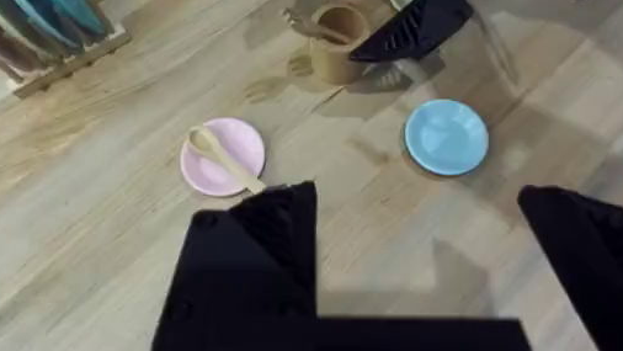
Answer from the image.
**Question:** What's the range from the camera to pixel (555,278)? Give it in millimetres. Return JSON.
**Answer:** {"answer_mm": 390}

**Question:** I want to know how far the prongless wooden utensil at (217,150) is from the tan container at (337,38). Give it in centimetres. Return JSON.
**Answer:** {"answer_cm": 16.0}

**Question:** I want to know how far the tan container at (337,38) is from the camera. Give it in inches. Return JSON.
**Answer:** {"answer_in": 17.2}

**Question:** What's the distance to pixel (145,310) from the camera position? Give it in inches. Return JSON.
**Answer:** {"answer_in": 15.3}

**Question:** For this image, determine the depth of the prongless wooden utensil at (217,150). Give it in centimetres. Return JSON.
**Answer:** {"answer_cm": 41.7}

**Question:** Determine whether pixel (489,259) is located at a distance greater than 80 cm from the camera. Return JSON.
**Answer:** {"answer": false}

